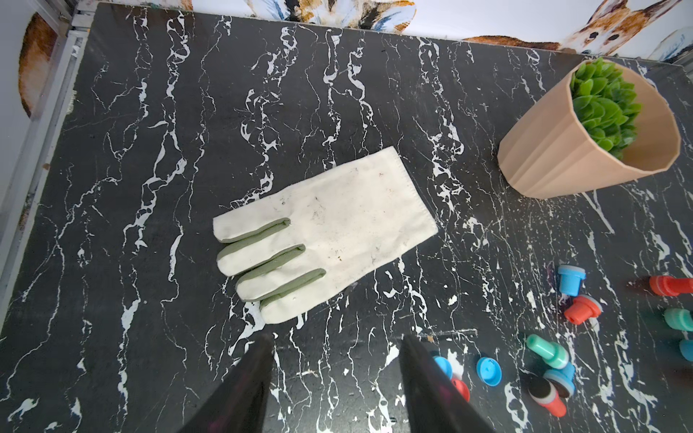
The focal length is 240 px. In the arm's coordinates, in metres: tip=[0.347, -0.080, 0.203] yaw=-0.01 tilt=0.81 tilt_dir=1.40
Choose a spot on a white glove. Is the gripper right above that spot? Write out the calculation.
White glove: pixel (340, 223)
Spot straight below the gripper: (311, 317)
Gap right in the image ≈ 0.031 m
Gap up in the image ≈ 0.101 m
Image right, in the arm's axes = (cos(yaw), sin(yaw)) = (cos(-0.01), sin(-0.01)) = (1.000, -0.010)
Image up, in the arm's axes = (-sin(yaw), cos(yaw)) = (0.010, 1.000)
Move = gap right * image right + gap up * image up = 0.031 * (1.000, -0.010) + 0.101 * (0.010, 1.000) = (0.032, 0.101) m
New position = tip + move = (0.347, -0.080) + (0.032, 0.101) = (0.379, 0.021) m
Length of the move = sqrt(0.032^2 + 0.101^2) = 0.106 m
Lined up (within 0.02 m)? 0.106 >= 0.02, so no
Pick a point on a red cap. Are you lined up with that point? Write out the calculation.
Red cap: pixel (585, 309)
Spot straight below the gripper: (311, 317)
Gap right in the image ≈ 0.342 m
Gap up in the image ≈ 0.005 m
Image right, in the arm's axes = (cos(yaw), sin(yaw)) = (cos(-0.01), sin(-0.01)) = (1.000, -0.010)
Image up, in the arm's axes = (-sin(yaw), cos(yaw)) = (0.010, 1.000)
Move = gap right * image right + gap up * image up = 0.342 * (1.000, -0.010) + 0.005 * (0.010, 1.000) = (0.342, 0.002) m
New position = tip + move = (0.347, -0.080) + (0.342, 0.002) = (0.689, -0.078) m
Length of the move = sqrt(0.342^2 + 0.002^2) = 0.342 m
Lined up (within 0.02 m)? 0.342 >= 0.02, so no
